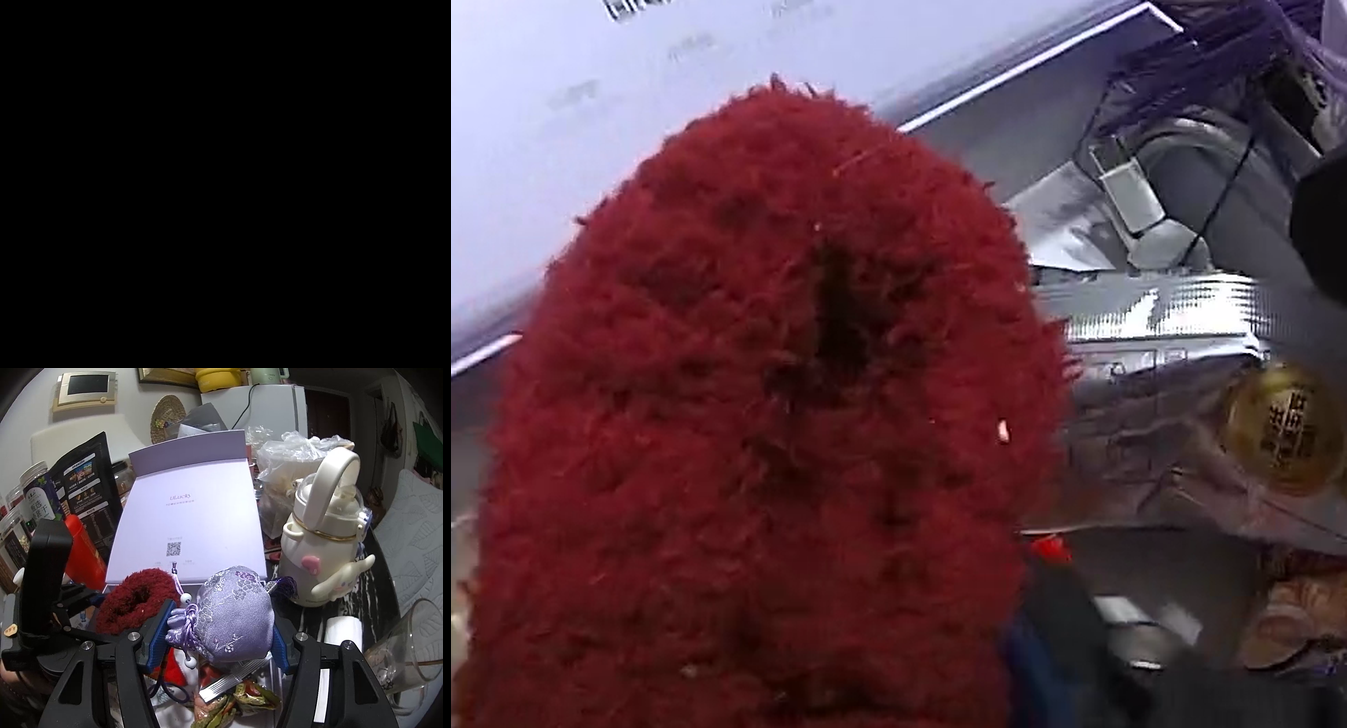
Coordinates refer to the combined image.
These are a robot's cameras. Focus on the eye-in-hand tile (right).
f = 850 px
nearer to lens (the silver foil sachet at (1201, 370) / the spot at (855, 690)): The spot at (855, 690).
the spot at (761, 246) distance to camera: 83 millimetres.
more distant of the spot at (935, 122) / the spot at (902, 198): The spot at (935, 122).
